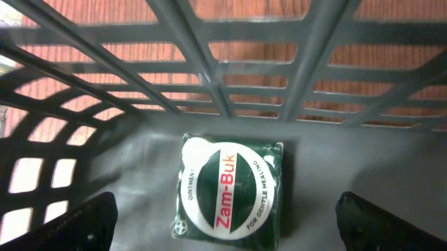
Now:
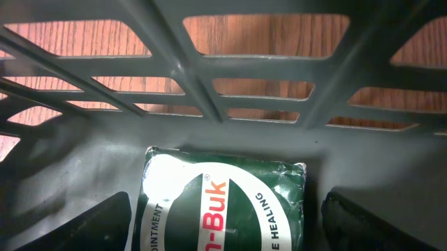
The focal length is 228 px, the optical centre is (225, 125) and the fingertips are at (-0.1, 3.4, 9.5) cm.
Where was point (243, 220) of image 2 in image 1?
[245, 177]
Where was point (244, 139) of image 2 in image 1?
[246, 129]
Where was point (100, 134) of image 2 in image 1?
[146, 127]
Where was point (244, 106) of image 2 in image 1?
[246, 108]
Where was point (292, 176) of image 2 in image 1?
[274, 150]
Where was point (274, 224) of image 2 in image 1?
[264, 179]
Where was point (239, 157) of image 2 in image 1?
[243, 140]
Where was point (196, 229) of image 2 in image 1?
[216, 183]
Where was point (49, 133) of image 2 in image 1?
[112, 126]
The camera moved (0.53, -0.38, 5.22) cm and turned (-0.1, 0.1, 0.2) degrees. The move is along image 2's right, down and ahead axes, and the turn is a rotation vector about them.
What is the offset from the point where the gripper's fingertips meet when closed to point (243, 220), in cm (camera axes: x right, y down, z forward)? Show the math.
Match in image 1: (245, 177)
Lens distortion: small
Corrected for the turn = (245, 177) rotated by (0.1, -0.1, -0.2) degrees = (245, 177)
Shift in y = 177 - 220 = -43 px
Pixels from centre = 177 - 125 = 52 px
Depth = (focal length * move down - pixels from centre * move ahead) / shift = (228 * (-0.38) - 52 * 5.22) / (-43) = (-86.64 - 271.44) / (-43) = -358.08 / (-43) = 8.3 cm
Right of the camera = (x - centre x) * depth / focal length = (243 - 225) * 8.3 / 228 = 0.7 cm
Down from the camera = (y - centre y) * depth / focal length = (220 - 125) * 8.3 / 228 = 3.5 cm
Offset = (right, down, depth) - fingertips = (0.7, 3.5, 8.3) - (-0.1, 3.4, 9.5) = (0.8, 0.1, -1.2) cm
If I closed now, would that point be between the fingertips? yes
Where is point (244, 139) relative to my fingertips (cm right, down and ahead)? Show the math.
Match in image 1: (246, 129)
Lens distortion: small
Corrected for the turn = (246, 129) rotated by (0.1, -0.1, -0.2) degrees = (246, 129)
Shift in y = 129 - 139 = -10 px
Pixels from centre = 129 - 125 = 4 px
Depth = (focal length * move down - pixels from centre * move ahead) / shift = (228 * (-0.38) - 4 * 5.22) / (-10) = (-86.64 - 20.88) / (-10) = -107.52 / (-10) = 10.8 cm
Right of the camera = (x - centre x) * depth / focal length = (244 - 225) * 10.8 / 228 = 0.9 cm
Down from the camera = (y - centre y) * depth / focal length = (139 - 125) * 10.8 / 228 = 0.7 cm
Offset = (right, down, depth) - fingertips = (0.9, 0.7, 10.8) - (-0.1, 3.4, 9.5) = (1.0, -2.7, 1.3) cm
If I closed now, would that point be between the fingertips? no
